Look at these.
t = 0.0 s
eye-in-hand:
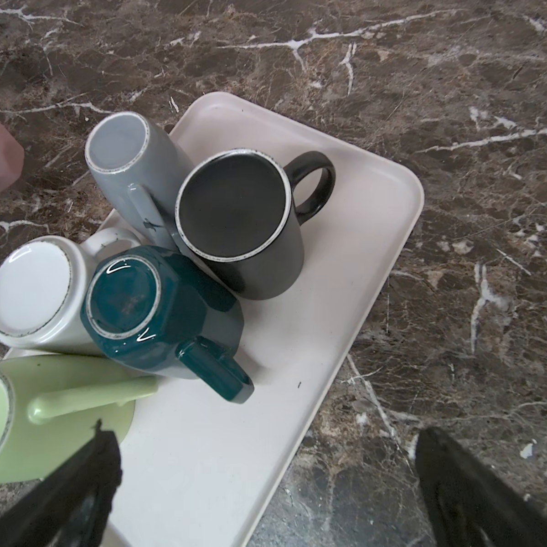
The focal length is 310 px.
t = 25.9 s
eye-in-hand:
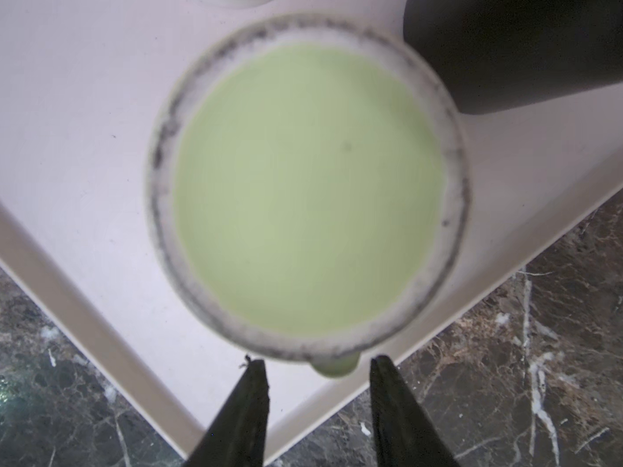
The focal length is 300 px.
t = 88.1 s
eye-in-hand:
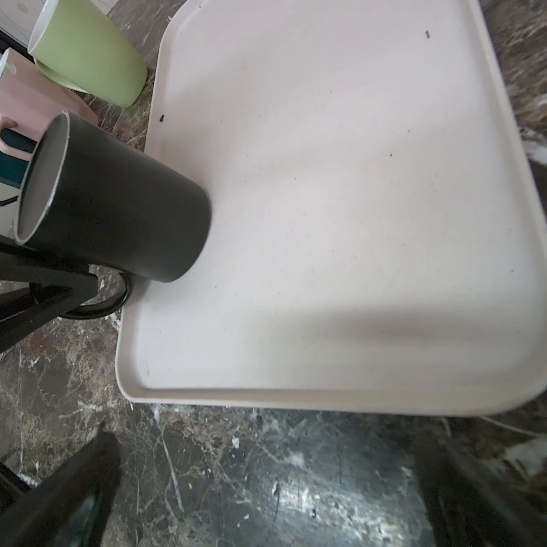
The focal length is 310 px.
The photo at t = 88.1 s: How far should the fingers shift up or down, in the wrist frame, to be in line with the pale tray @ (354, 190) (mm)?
49 millimetres up

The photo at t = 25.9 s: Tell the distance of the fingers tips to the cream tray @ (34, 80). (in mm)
172 millimetres

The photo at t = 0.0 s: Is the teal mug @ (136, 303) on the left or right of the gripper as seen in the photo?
left

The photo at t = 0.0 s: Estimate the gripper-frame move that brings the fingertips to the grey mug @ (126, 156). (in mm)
102 millimetres left, then 57 millimetres up, then 172 millimetres forward

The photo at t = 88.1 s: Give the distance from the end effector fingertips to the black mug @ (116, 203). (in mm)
157 millimetres

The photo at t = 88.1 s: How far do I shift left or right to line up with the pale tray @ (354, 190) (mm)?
48 millimetres right

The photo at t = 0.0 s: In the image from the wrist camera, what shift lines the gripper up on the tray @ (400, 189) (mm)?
125 millimetres right, then 22 millimetres up

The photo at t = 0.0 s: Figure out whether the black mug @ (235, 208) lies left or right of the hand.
left

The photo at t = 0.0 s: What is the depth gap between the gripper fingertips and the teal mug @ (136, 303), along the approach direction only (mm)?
87 millimetres

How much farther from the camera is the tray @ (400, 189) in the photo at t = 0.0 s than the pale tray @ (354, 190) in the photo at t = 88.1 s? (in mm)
118 millimetres

